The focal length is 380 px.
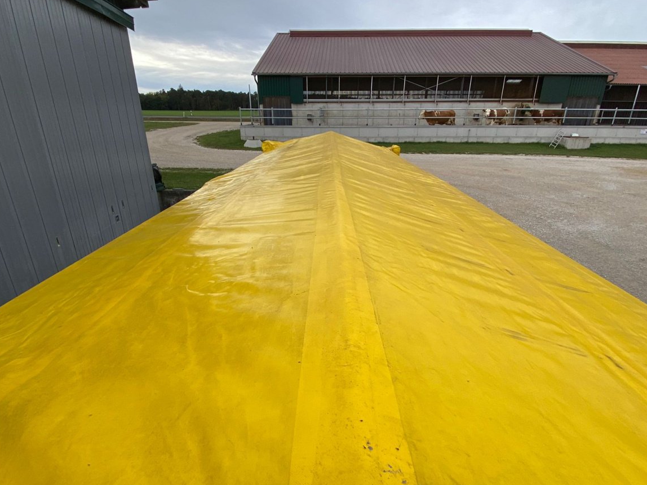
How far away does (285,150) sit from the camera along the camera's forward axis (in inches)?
244

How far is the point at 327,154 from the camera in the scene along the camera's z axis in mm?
4627

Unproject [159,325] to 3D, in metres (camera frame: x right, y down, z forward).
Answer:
(-0.63, 0.33, 1.44)

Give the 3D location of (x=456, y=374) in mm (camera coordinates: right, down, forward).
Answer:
(421, 420, 1167)

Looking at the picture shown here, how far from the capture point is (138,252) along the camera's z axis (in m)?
2.39

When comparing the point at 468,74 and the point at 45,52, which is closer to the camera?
the point at 45,52

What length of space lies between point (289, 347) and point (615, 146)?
2414 centimetres

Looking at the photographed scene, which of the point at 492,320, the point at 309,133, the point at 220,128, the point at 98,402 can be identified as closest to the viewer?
the point at 98,402

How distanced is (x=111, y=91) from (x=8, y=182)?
2.83 metres

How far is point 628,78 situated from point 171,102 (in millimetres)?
55922

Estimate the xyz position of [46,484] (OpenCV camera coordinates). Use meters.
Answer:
(-0.64, 0.56, 0.84)

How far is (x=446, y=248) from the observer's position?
239cm

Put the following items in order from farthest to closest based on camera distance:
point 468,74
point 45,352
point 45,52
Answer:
point 468,74, point 45,52, point 45,352

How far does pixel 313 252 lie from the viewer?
185 cm

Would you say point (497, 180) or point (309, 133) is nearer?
point (497, 180)

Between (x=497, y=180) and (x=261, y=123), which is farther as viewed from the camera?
(x=261, y=123)

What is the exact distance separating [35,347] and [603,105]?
3534 centimetres

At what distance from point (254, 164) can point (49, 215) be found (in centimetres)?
250

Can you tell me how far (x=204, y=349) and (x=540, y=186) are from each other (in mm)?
11729

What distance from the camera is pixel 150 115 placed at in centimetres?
4621

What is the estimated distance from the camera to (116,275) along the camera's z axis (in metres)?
2.01

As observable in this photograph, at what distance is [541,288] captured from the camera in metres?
2.20

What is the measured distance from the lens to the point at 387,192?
3543 millimetres
